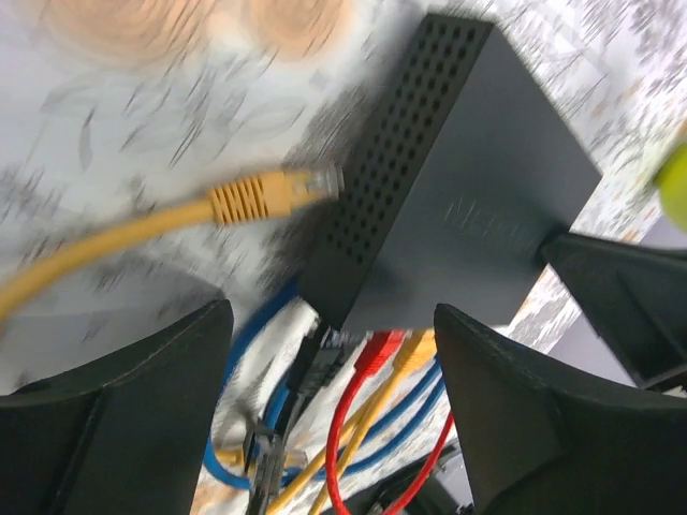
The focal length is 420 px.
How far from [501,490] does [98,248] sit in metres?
0.111

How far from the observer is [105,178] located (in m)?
0.100

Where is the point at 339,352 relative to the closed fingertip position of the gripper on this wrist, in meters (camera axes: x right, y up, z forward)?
(0.003, -0.018, 0.016)

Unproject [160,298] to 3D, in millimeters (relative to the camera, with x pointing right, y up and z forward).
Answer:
(-55, -12, 132)

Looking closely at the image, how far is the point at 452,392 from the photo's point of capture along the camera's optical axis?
12.6 centimetres

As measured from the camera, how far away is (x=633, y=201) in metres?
0.440

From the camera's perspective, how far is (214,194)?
118 millimetres

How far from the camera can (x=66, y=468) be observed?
0.060 meters

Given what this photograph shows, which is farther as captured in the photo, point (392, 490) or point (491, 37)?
point (392, 490)

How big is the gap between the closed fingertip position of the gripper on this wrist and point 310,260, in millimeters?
20

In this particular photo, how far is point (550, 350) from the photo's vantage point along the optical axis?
2.229ft

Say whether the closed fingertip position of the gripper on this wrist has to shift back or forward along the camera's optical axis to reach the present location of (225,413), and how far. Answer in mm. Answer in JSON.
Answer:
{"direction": "forward", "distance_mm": 44}

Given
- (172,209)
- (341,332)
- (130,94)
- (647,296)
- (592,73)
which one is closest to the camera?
(130,94)

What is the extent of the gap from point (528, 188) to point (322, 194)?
88 millimetres

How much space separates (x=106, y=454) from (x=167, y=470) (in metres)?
0.030

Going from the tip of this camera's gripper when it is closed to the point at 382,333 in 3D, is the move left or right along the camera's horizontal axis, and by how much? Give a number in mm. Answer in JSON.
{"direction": "right", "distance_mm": 20}

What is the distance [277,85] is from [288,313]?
0.095m

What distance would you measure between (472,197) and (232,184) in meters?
0.081

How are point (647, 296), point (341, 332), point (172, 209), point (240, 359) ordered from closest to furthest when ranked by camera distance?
1. point (172, 209)
2. point (341, 332)
3. point (240, 359)
4. point (647, 296)

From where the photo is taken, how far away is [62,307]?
113 mm

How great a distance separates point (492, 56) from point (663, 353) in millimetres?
174

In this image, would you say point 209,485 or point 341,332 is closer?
point 341,332

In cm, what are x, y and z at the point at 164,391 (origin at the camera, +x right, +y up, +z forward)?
(-3.8, -2.9, 9.3)

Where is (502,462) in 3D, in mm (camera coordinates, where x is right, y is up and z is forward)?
(36, -43, 89)

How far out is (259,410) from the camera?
210mm

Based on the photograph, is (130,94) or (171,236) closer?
(130,94)

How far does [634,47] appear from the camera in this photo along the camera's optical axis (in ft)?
0.764
